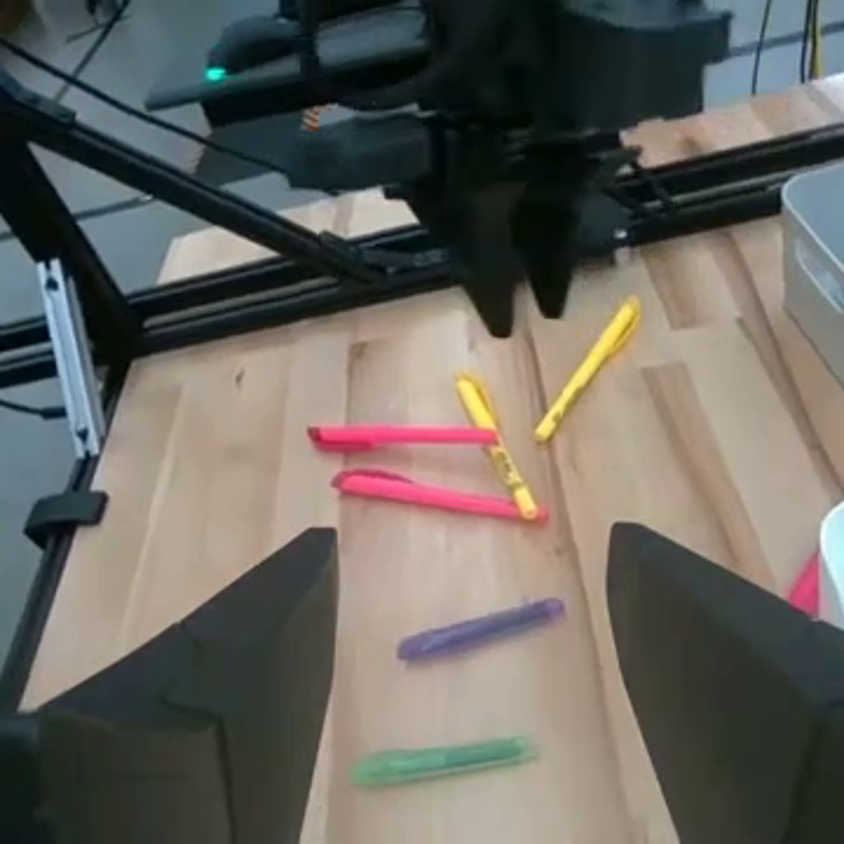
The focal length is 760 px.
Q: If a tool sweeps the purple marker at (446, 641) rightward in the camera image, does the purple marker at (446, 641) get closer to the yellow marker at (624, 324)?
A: Yes.
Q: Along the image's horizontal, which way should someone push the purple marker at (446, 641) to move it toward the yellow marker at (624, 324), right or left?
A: Right.
